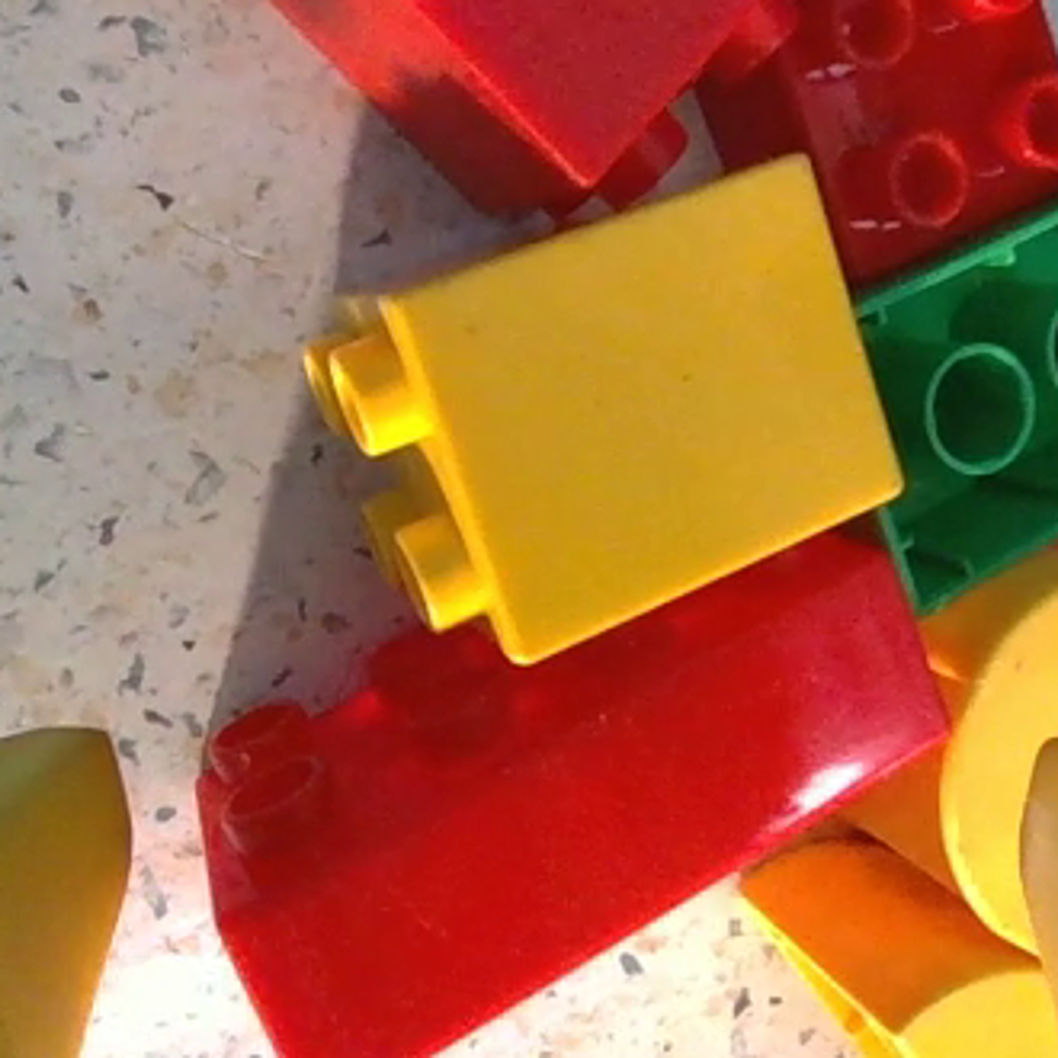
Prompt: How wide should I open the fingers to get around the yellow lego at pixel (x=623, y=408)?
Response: approximately 1.2 inches

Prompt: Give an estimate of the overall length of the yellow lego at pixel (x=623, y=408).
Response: approximately 1.9 inches

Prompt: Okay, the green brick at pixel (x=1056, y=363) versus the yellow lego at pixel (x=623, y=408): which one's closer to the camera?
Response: the yellow lego

